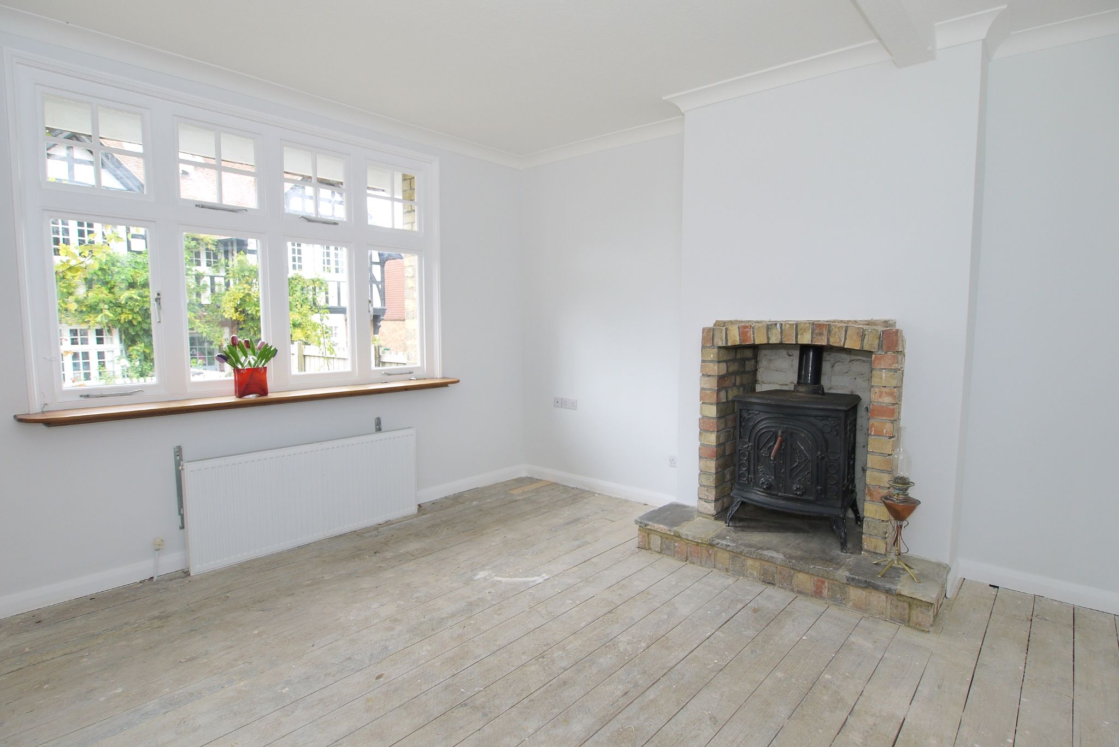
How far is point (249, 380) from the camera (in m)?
3.342
